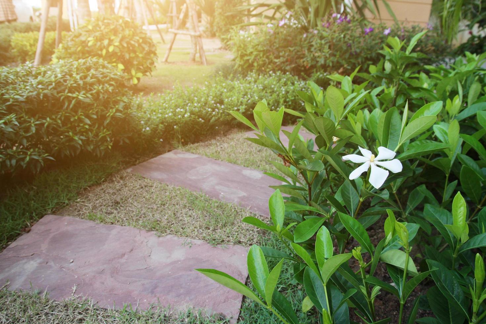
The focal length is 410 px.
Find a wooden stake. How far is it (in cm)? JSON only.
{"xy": [175, 34], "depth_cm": 445.1}
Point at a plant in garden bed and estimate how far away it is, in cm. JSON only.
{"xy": [111, 45], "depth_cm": 341.5}
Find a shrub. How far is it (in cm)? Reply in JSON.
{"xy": [319, 46], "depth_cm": 359.3}
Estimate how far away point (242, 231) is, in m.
1.907
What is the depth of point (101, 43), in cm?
342.5
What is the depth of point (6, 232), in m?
1.902
